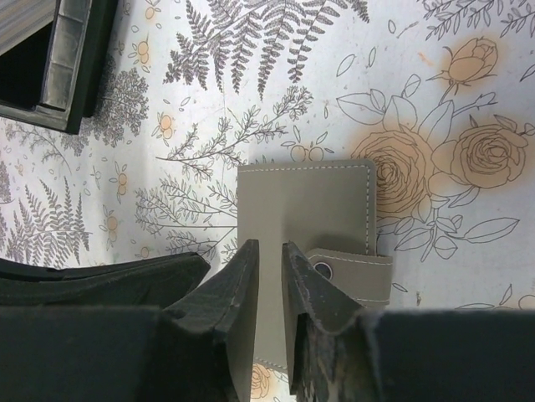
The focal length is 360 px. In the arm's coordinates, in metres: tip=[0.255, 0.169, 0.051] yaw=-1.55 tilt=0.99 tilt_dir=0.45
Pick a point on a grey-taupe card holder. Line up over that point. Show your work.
Grey-taupe card holder: at (306, 201)
Where the gripper would land: (318, 239)
Gap right in the picture ≈ -0.001 m
Gap up in the picture ≈ 0.020 m
Picture right, in the arm's axes = (cos(yaw), sin(yaw)) = (cos(-1.55), sin(-1.55)) = (0.021, -1.000)
Picture up, in the arm's axes = (-sin(yaw), cos(yaw)) = (1.000, 0.021)
Move = gap right · picture right + gap up · picture up = -0.001 · (0.021, -1.000) + 0.020 · (1.000, 0.021) = (0.020, 0.001) m
New position = tip + move = (0.255, 0.169) + (0.020, 0.001) = (0.275, 0.170) m
Length of the move = √(0.020² + 0.001²) = 0.02002 m
Already lined up (within 0.02 m)? 0.02002 ≥ 0.02, so no
